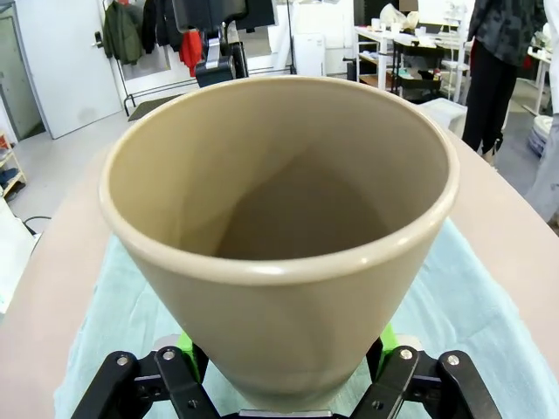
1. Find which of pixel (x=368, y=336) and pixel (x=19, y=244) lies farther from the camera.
pixel (x=19, y=244)
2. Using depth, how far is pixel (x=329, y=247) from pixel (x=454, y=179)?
7.7 centimetres
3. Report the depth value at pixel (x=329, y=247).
13.2 centimetres
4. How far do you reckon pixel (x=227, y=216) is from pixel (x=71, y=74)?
413.2 centimetres
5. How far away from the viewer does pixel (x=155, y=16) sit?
274.5 centimetres
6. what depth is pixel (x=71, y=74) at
291.7 centimetres
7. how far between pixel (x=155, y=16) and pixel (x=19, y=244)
336.1 centimetres
